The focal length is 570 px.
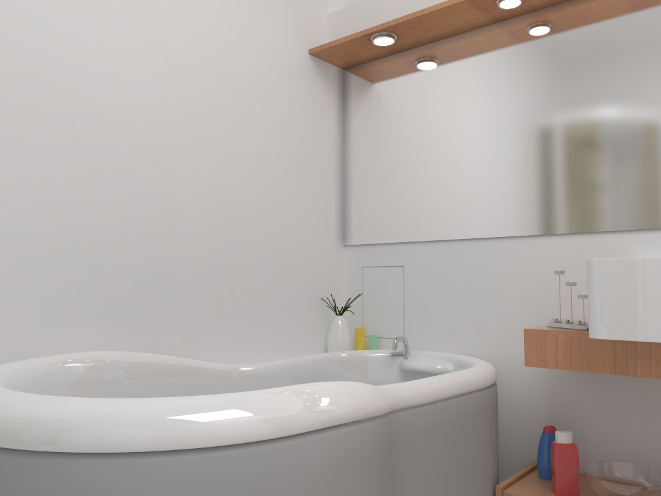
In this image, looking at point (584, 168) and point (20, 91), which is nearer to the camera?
point (20, 91)

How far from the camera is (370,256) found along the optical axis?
273cm

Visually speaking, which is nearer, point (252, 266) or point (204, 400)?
point (204, 400)

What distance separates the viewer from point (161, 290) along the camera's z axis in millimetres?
2023

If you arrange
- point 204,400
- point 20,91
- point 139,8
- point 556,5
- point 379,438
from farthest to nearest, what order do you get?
1. point 556,5
2. point 139,8
3. point 20,91
4. point 379,438
5. point 204,400

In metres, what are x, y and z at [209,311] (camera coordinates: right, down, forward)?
(-0.46, 0.24, 2.18)

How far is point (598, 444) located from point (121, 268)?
178 cm

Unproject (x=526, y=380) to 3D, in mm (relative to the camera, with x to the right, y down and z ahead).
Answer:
(760, 514, 2220)

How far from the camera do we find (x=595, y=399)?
6.75ft

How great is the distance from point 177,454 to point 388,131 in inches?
79.4

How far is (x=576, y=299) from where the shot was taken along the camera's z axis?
2116mm

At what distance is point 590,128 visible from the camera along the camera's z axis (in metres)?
2.10

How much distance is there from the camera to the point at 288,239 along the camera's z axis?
2528 mm

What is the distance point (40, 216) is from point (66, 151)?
0.22 meters

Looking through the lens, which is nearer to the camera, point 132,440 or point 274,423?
point 132,440

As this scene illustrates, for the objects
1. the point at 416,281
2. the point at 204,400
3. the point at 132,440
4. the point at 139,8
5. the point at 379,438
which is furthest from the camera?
the point at 416,281

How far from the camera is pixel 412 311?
2.57 meters

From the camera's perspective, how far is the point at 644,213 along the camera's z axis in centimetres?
198

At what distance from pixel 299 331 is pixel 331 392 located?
1.41 m

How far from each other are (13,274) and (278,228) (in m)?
1.09

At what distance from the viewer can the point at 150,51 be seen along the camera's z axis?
79.7 inches

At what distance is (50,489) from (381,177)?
2033mm

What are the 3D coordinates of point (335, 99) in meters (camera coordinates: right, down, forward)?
(0.02, -0.73, 2.82)
